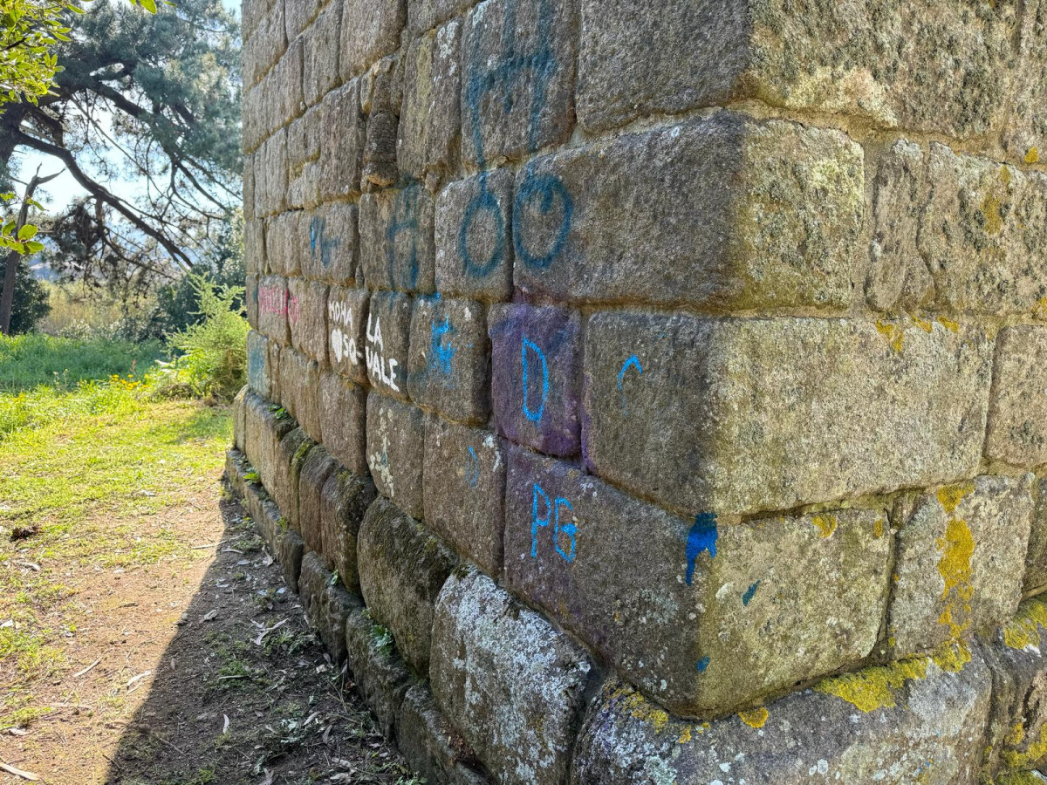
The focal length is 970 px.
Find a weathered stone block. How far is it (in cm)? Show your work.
Position in the image: (780, 407)
Opposite edges: (585, 410), (984, 407)
Apparent span = √((984 − 585)² + (410 − 407)²) = 399 px
True span ≈ 78.6 cm
Distance from the camera = focal length × true span ÷ apparent span = 970 × 78.6 ÷ 399 = 191.1 cm
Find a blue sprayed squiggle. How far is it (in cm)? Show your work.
Position in the image: (701, 540)
Opposite edges: (687, 584), (708, 513)
Apparent span = √((708 − 687)² + (584 − 513)²) = 74 px
True span ≈ 14.0 cm
Distance from the camera = focal length × true span ÷ apparent span = 970 × 14.0 ÷ 74 = 183.5 cm
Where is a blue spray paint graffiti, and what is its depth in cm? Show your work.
Position in the image: (527, 387)
Opposite edges: (530, 341), (536, 422)
Apparent span = √((536 − 530)² + (422 − 341)²) = 81 px
True span ≈ 19.3 cm
Distance from the camera = focal length × true span ÷ apparent span = 970 × 19.3 ÷ 81 = 231.1 cm
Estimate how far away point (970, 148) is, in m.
2.114
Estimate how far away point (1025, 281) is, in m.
2.239
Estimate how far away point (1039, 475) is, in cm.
244.8
